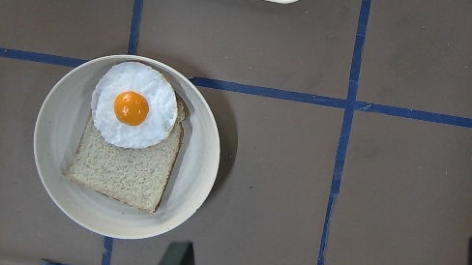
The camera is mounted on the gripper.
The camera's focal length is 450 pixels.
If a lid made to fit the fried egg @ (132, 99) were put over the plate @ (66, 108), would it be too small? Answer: yes
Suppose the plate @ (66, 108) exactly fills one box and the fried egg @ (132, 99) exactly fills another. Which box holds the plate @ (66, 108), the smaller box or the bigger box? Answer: the bigger box
